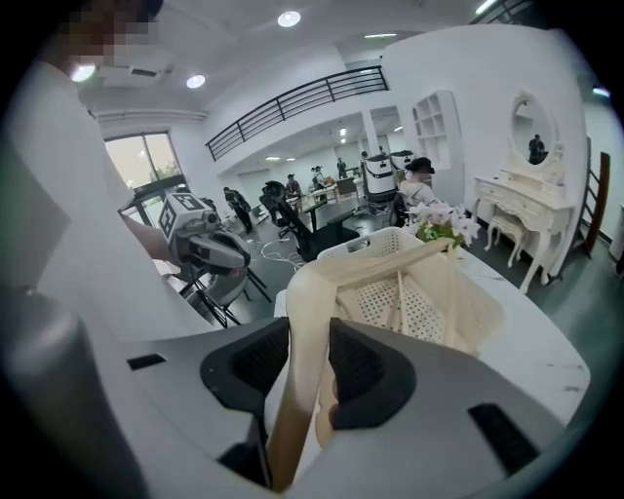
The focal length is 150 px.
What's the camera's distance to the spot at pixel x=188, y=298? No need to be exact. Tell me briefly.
4 ft.
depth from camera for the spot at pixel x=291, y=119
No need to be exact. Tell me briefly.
The depth is 11 ft.
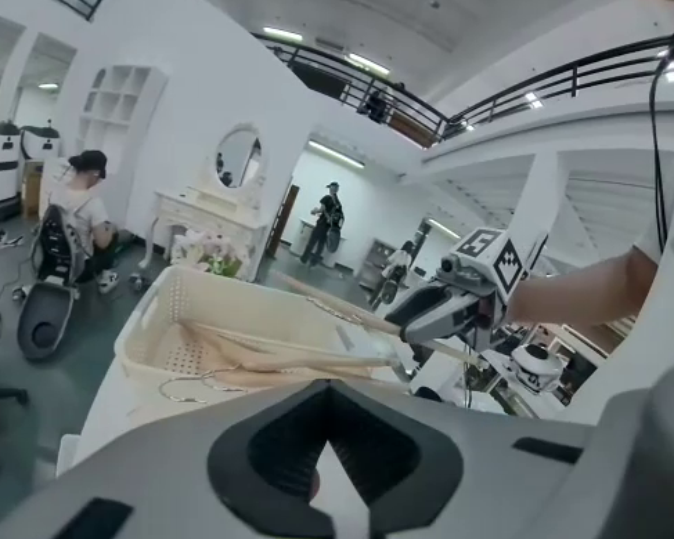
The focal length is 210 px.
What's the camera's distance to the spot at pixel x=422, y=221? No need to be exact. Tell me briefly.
16 ft.
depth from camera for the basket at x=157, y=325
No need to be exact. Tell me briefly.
The depth is 1 ft.
